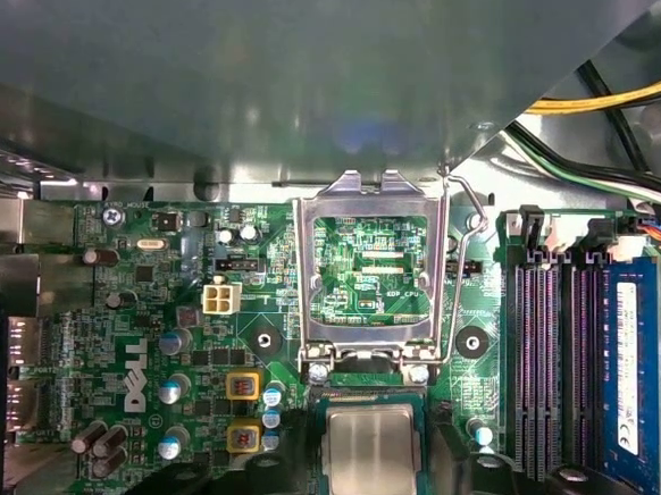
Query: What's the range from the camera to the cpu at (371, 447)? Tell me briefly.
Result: Approximately 152 mm.
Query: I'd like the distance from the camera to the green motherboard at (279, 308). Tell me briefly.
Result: 163 mm or so.
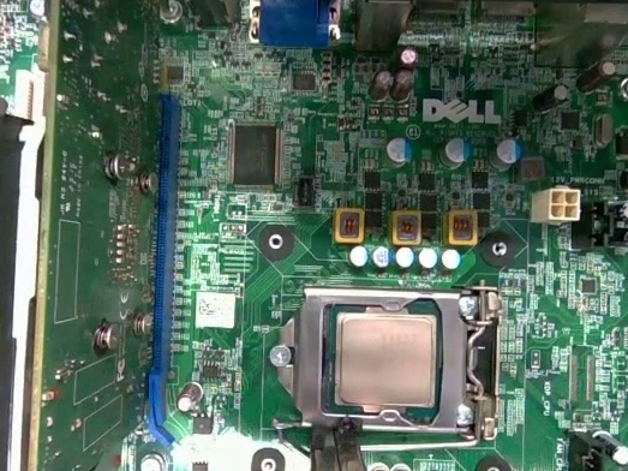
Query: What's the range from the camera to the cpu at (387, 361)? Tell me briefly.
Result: Approximately 154 mm.
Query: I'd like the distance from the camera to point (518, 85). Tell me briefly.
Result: 165 mm or so.
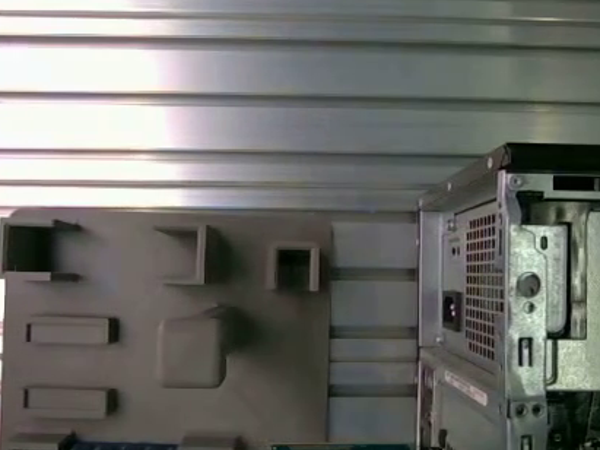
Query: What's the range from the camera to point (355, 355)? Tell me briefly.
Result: Approximately 394 mm.
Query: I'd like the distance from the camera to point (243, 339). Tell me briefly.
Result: 387 mm or so.
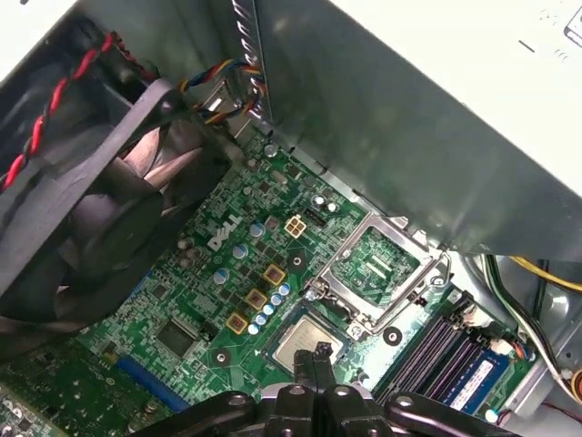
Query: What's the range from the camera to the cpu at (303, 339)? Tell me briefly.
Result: Approximately 216 mm.
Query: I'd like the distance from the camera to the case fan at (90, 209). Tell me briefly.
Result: 109 mm or so.
